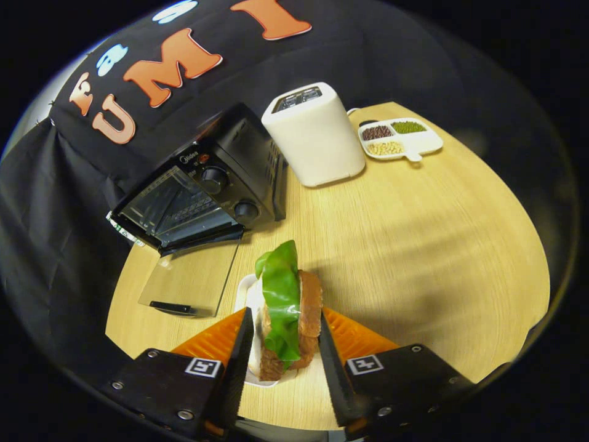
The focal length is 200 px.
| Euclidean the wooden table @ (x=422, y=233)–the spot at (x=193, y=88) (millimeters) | 759 |
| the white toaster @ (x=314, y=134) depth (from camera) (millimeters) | 260 |
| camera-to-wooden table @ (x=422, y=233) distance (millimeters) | 216 |
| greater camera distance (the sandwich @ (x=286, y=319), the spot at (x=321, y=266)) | spot at (x=321, y=266) |
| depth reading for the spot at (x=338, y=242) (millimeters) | 262 |
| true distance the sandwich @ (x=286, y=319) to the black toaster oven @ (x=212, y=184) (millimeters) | 199 |
